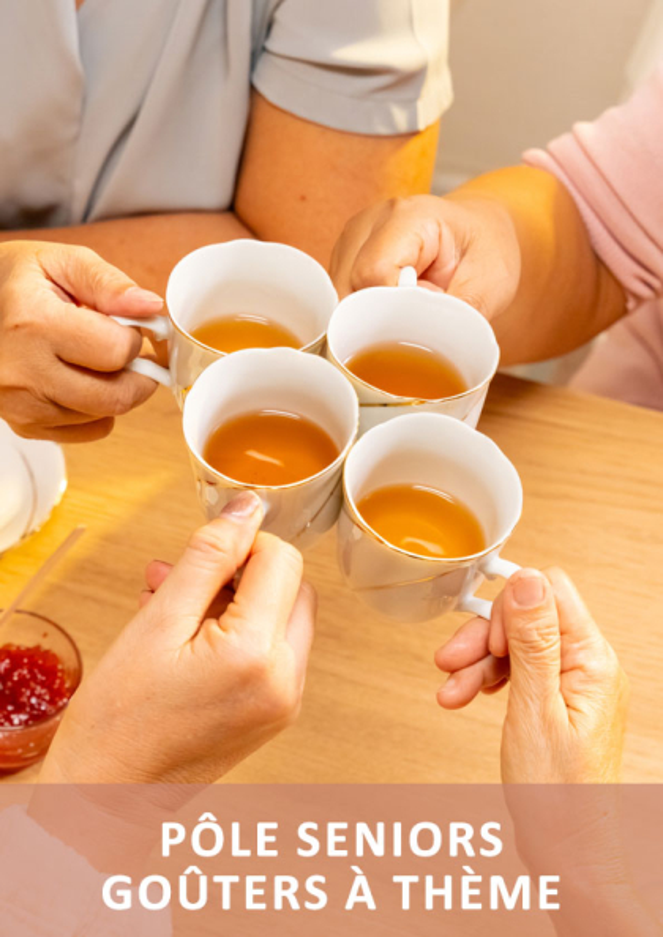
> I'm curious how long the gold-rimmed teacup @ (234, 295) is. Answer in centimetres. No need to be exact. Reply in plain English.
10 cm, roughly.
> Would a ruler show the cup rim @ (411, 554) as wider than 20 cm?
no
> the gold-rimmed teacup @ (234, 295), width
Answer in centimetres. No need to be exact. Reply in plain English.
Just about 7 cm.
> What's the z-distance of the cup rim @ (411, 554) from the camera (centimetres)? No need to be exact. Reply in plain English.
Roughly 57 cm from the viewpoint.
